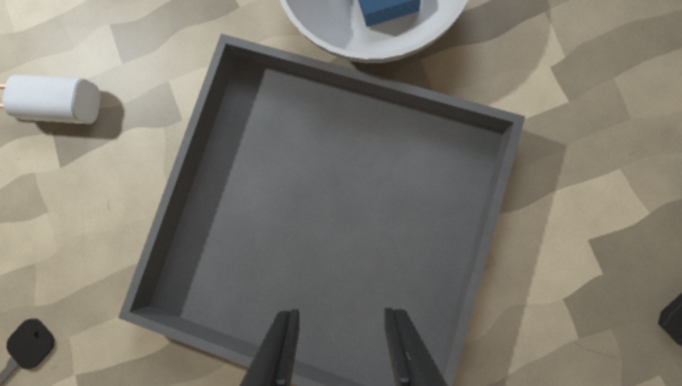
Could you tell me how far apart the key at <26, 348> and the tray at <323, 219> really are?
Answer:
196 mm
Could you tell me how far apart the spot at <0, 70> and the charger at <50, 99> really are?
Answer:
71 mm
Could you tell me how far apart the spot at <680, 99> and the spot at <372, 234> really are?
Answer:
194 mm
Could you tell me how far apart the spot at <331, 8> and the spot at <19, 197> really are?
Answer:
235 mm
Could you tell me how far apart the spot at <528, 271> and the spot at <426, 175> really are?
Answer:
78 mm
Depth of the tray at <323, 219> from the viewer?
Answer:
294 mm
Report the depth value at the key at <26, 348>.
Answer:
306 mm
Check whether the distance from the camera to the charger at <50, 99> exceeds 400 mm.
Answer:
no
